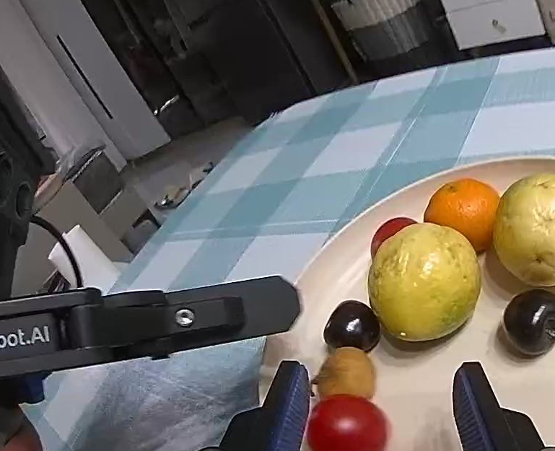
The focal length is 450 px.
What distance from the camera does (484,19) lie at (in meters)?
1.365

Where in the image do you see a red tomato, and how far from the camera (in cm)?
(346, 431), 14.5 cm

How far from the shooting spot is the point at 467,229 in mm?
196

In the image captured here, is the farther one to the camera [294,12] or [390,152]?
[294,12]

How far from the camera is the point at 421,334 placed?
16.5 cm

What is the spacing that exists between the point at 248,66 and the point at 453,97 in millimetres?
1868

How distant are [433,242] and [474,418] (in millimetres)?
88

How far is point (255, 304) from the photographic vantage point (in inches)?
5.68

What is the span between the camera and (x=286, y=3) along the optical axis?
184.0 cm

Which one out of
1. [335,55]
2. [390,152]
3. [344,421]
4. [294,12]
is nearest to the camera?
[344,421]

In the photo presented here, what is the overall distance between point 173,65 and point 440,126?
2.479 metres

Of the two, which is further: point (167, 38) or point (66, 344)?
point (167, 38)

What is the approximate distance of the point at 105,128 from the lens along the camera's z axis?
3.297 meters

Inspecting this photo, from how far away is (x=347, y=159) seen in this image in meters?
0.384

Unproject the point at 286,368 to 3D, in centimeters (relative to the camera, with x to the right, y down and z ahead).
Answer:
(0.2, 3.8, 11.4)

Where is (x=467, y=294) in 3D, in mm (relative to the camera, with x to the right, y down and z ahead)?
(73, 27, 160)

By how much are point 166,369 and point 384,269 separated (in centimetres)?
19.0

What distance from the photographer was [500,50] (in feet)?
4.704
